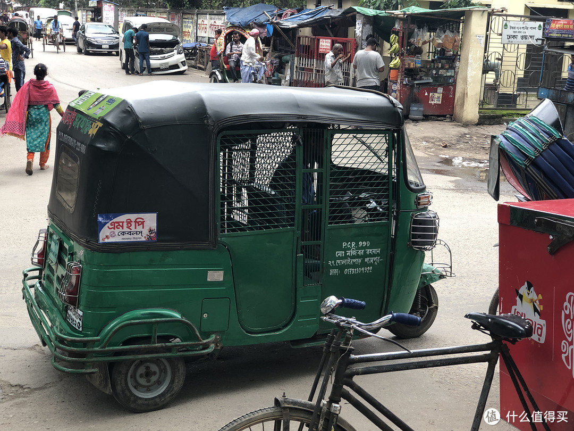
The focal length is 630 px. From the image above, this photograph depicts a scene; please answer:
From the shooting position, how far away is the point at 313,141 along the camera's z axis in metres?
4.18

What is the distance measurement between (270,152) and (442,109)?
42.7ft

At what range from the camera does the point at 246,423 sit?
2588 millimetres

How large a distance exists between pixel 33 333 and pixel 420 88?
506 inches

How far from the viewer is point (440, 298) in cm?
609

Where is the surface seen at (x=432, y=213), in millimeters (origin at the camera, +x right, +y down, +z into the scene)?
(1083, -14, 4664)

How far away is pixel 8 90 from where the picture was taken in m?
14.8

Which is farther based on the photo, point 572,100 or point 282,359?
point 572,100

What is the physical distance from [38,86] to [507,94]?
12384 mm

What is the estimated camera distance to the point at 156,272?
378 cm

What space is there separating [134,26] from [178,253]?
23.5 metres

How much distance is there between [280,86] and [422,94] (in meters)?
12.2

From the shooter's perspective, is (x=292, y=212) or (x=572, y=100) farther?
(x=572, y=100)

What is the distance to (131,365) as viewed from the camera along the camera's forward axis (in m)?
3.80

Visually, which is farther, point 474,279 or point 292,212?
point 474,279

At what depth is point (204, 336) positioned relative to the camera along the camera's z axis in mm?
3953

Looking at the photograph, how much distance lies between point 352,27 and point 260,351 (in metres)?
18.9

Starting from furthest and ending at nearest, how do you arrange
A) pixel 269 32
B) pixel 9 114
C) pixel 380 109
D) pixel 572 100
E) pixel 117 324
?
pixel 269 32 → pixel 572 100 → pixel 9 114 → pixel 380 109 → pixel 117 324

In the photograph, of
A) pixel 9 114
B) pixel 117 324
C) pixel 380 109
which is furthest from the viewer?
pixel 9 114

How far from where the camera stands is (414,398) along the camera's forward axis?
165 inches

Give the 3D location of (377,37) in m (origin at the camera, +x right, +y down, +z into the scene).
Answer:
(2.55, -5.04, 17.81)

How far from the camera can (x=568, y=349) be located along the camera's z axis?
116 inches

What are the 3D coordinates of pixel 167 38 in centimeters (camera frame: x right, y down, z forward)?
(-466, -690, 2444)
